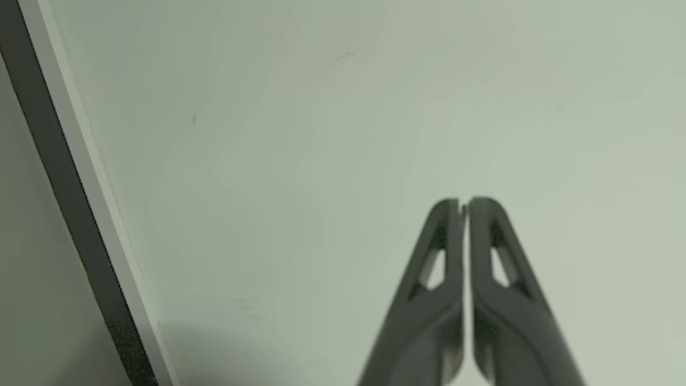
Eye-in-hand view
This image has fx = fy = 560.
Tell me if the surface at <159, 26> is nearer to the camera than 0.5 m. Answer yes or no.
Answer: no
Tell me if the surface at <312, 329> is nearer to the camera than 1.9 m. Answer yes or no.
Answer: yes
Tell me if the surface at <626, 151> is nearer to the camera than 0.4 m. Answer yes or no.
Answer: no
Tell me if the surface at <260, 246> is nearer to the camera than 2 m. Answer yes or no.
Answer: yes
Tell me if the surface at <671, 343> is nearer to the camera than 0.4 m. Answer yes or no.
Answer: no
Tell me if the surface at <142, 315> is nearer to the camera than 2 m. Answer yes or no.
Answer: yes
